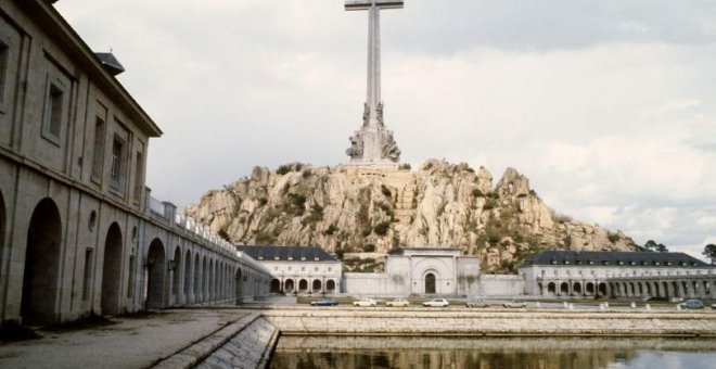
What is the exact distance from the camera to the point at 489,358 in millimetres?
26297

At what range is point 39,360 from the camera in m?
11.9

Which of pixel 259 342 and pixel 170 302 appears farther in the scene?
pixel 170 302

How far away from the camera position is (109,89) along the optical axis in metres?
24.0

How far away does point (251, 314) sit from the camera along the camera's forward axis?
30.6 meters

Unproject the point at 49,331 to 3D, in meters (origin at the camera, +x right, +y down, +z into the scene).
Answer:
(-9.31, 4.43, 17.73)

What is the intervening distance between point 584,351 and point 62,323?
23910 mm

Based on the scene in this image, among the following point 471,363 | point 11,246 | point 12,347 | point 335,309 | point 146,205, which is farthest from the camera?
point 335,309

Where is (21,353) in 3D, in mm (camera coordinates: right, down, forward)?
(-7364, 3688, 12859)

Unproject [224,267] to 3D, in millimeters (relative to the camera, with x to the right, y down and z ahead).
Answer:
(-11972, 7416, 52562)

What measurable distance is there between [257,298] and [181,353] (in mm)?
60700

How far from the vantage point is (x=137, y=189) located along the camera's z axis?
28.8 metres

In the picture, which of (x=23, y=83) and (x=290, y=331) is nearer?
(x=23, y=83)

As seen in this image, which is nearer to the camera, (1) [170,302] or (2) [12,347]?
(2) [12,347]

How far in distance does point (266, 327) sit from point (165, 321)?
6.82 m

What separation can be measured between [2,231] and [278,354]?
43.4ft

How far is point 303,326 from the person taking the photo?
3412 centimetres

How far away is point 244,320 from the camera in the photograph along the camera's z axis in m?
25.8

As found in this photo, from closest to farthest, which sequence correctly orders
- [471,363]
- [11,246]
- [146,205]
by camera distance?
[11,246] → [471,363] → [146,205]

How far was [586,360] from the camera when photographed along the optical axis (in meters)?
26.3

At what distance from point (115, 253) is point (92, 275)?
11.7 feet

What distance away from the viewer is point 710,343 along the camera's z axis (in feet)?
114

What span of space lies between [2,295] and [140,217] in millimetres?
12730
